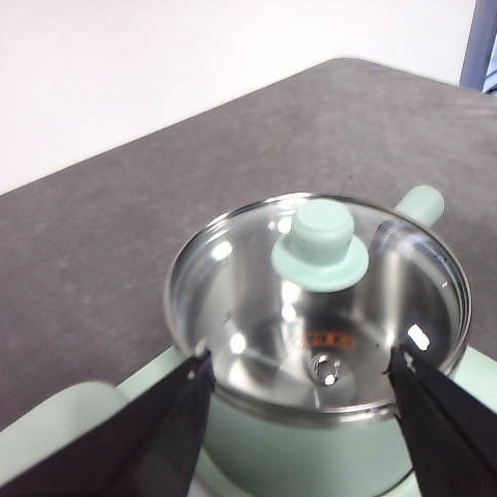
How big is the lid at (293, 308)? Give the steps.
Physical size ≈ 15.4 cm
Endpoints: (166, 308), (469, 308)
Size in pixels = 469 − 166 = 303 px
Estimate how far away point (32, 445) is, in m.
0.237
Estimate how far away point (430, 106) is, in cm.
77.2
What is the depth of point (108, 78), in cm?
60.4
